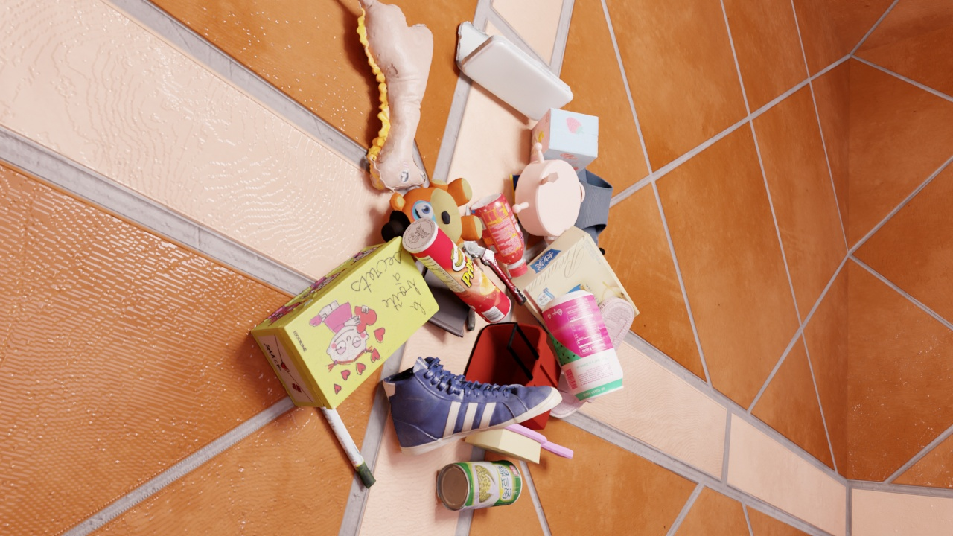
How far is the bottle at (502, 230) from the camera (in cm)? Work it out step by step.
Opposite edges: (486, 196), (520, 276)
Actual size across the view ≈ 14.1 cm
Size in the image = √((520 - 486)² + (276 - 196)²) = 87 px
Focal length ≈ 680 px
Distance = focal length · actual size / size in the image = 680 · 14.1 / 87 = 110.2 cm
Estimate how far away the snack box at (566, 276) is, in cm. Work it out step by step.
Opposite edges: (576, 227), (633, 317)
Actual size across the view ≈ 18.5 cm
Size in the image = √((633 - 576)² + (317 - 227)²) = 107 px
Distance = focal length · actual size / size in the image = 680 · 18.5 / 107 = 117.6 cm
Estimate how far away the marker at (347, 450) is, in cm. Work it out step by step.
Opposite edges: (325, 407), (370, 487)
Actual size across the view ≈ 11.8 cm
Size in the image = √((370 - 325)² + (487 - 407)²) = 92 px
Distance = focal length · actual size / size in the image = 680 · 11.8 / 92 = 87.2 cm
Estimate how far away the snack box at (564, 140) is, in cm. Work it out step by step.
Opposite edges: (531, 140), (598, 140)
Actual size across the view ≈ 11.8 cm
Size in the image = 598 - 531 = 67 px
Distance = focal length · actual size / size in the image = 680 · 11.8 / 67 = 119.8 cm
